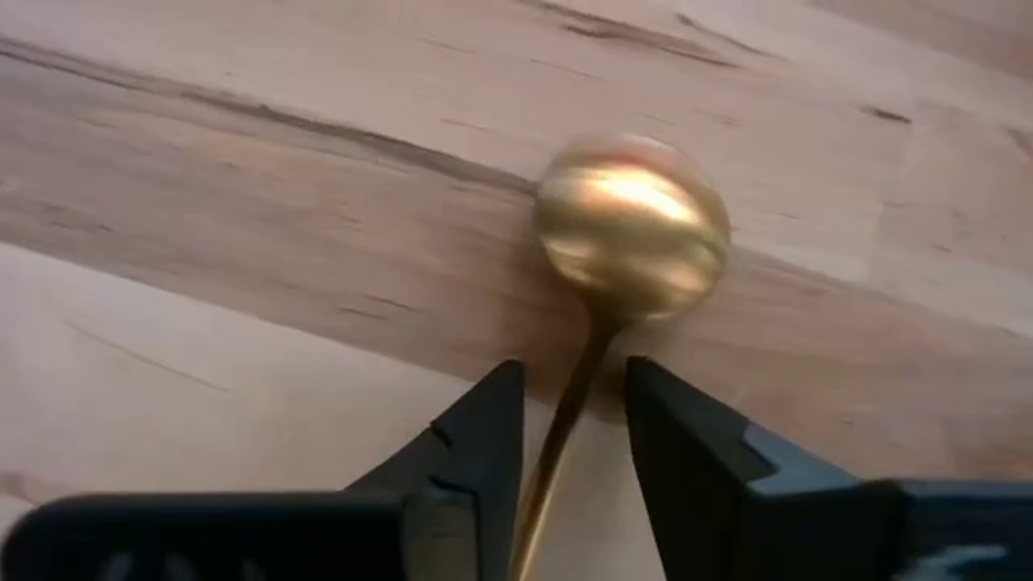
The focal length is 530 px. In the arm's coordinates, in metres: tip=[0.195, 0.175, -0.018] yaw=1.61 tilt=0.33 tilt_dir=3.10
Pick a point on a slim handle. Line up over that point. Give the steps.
Slim handle: at (568, 423)
Going straight down, the gripper lands at: (577, 379)
Gap right in the picture ≈ -0.002 m
Gap up in the picture ≈ -0.007 m
Picture right, in the arm's axes = (cos(yaw), sin(yaw)) = (cos(1.61), sin(1.61)) = (-0.039, 0.999)
Picture up, in the arm's axes = (-sin(yaw), cos(yaw)) = (-0.999, -0.039)
Move = gap right × picture right + gap up × picture up = -0.002 × (-0.039, 0.999) + (-0.007) × (-0.999, -0.039) = (0.007, -0.002) m
New position = tip + move = (0.195, 0.175) + (0.007, -0.002) = (0.202, 0.173) m
Distance to move = √(0.007² + (-0.002)²) = 0.007 m
Lined up already (within 0.02 m)? 0.007 < 0.02, so yes
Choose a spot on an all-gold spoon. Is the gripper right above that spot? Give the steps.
All-gold spoon: at (635, 226)
Going straight down, the gripper lands at: (577, 379)
Gap right in the picture ≈ 0.008 m
Gap up in the picture ≈ 0.030 m
Picture right, in the arm's axes = (cos(yaw), sin(yaw)) = (cos(1.61), sin(1.61)) = (-0.039, 0.999)
Picture up, in the arm's axes = (-sin(yaw), cos(yaw)) = (-0.999, -0.039)
Move = gap right × picture right + gap up × picture up = 0.008 × (-0.039, 0.999) + 0.030 × (-0.999, -0.039) = (-0.030, 0.007) m
New position = tip + move = (0.195, 0.175) + (-0.030, 0.007) = (0.165, 0.182) m
Distance to move = √((-0.030)² + 0.007²) = 0.031 m
Lined up (within 0.02 m)? 0.031 ≥ 0.02, so no
